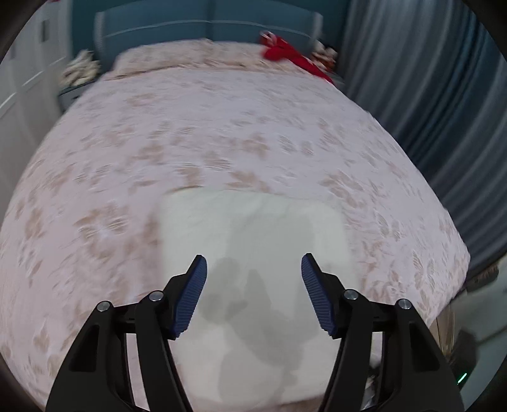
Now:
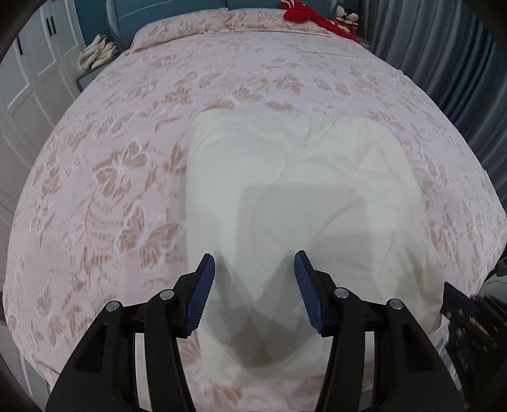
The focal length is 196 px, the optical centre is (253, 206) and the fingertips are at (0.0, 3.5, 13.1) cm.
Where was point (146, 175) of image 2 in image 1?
[125, 242]
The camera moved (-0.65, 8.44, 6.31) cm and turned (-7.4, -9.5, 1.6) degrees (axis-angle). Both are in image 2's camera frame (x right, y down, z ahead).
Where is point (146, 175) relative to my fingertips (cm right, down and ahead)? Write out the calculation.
Match in image 1: (125, 242)
Lens distortion: too large to triangulate
Depth ≈ 29.4 cm
Right of the camera ≈ -18.1 cm
Down from the camera ≈ -5.3 cm
From the fingertips = (right, down, depth) − fingertips = (-18.1, -5.3, 29.4) − (0.0, 3.5, 13.1) = (-18.1, -8.8, 16.3) cm
Between the fingers? no
